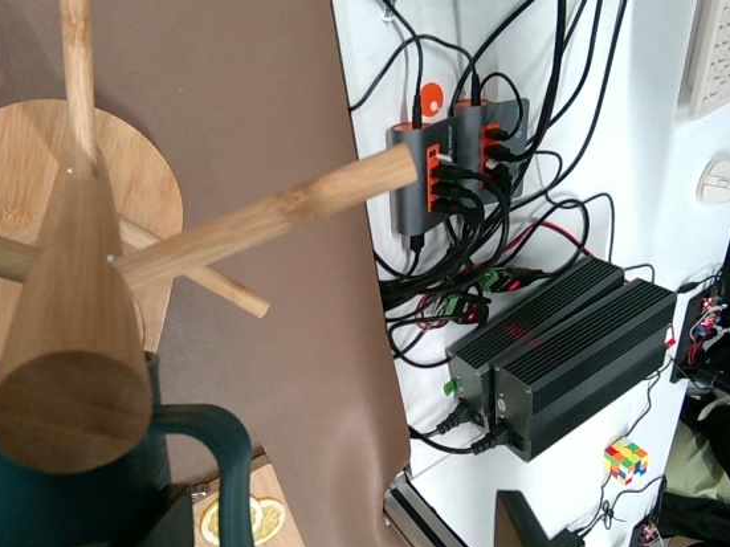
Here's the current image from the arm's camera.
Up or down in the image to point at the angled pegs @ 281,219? Up.
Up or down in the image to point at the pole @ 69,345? Up.
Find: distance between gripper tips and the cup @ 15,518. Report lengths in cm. 8.9 cm.
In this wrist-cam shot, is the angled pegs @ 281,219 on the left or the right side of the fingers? Left.
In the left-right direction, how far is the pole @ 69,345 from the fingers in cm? 5.3 cm left.
